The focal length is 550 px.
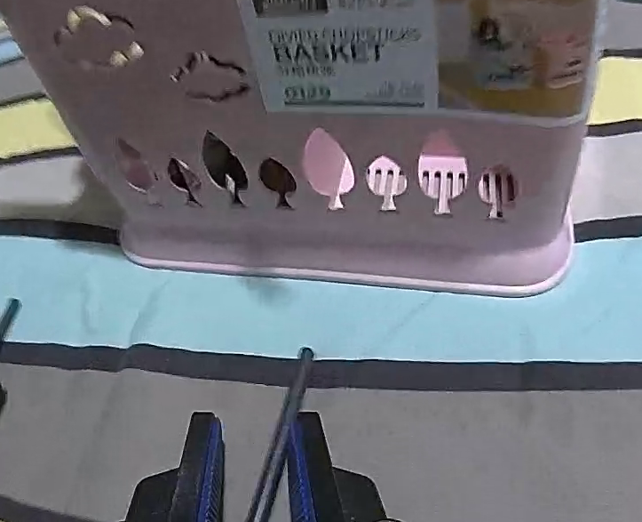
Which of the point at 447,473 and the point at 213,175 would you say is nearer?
the point at 447,473

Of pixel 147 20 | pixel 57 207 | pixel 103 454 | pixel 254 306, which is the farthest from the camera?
pixel 57 207

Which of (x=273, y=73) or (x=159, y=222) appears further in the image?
(x=159, y=222)

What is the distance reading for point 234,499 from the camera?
0.387 feet

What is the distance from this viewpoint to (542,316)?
0.447 feet

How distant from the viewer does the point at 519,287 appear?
0.142 m

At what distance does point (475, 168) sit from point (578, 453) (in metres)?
0.070

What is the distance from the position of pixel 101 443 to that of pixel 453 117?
0.118 meters

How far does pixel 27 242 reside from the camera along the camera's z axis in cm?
18.7

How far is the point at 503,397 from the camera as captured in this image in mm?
124

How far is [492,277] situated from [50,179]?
0.179 metres

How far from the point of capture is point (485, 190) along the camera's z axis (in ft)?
0.414

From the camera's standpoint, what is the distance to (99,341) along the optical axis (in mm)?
153

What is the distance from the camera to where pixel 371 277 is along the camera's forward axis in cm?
15.1

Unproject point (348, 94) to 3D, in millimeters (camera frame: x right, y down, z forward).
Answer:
(6, -35, 112)

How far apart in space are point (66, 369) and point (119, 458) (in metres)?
0.036

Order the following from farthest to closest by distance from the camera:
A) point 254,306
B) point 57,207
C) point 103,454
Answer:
point 57,207
point 254,306
point 103,454

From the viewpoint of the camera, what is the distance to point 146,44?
0.111 metres

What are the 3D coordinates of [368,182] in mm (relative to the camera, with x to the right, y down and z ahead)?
(12, -19, 132)

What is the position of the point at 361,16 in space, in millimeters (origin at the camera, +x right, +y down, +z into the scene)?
(9, -46, 96)

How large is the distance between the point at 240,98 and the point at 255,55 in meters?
0.013

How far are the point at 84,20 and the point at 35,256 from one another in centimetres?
10.5
